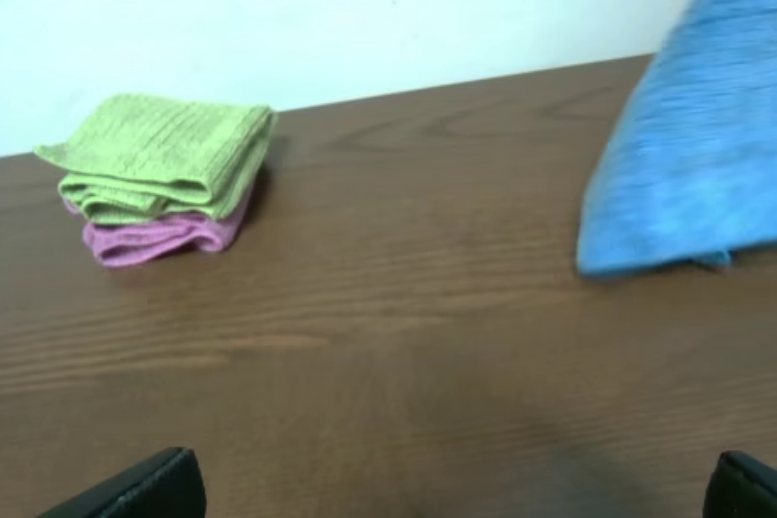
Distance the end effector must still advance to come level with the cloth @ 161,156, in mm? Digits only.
322
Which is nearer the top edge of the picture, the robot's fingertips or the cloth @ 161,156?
the cloth @ 161,156
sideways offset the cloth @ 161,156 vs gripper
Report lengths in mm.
left by 207
